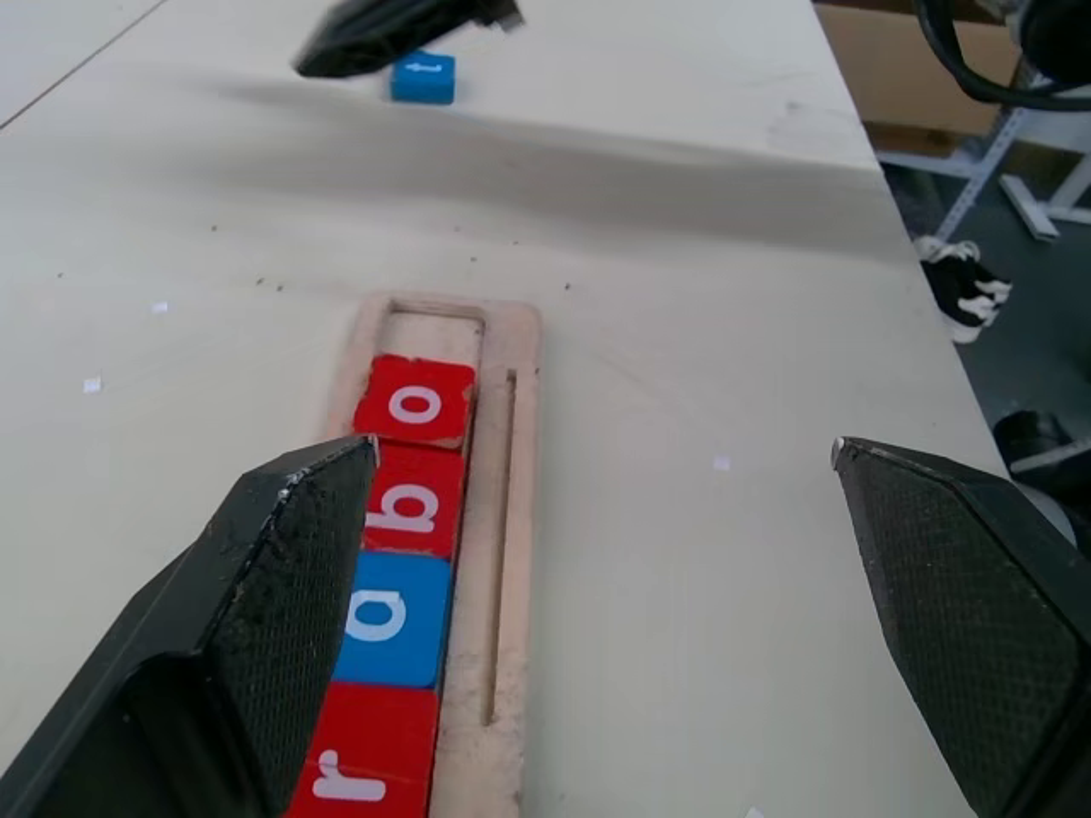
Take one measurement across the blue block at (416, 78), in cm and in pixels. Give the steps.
Physical size ≈ 3.2 cm
Opposite edges: (389, 78), (456, 78)
Size in pixels = 456 - 389 = 67 px
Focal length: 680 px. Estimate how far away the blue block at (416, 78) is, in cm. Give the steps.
Depth = focal length × physical size / size in pixels = 680 × 3.2 / 67 = 32.5 cm
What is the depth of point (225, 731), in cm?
6.1
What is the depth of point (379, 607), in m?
0.151
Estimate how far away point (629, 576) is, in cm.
17.3
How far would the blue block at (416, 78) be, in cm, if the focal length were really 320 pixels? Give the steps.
Depth = focal length × physical size / size in pixels = 320 × 3.2 / 67 = 15.3 cm
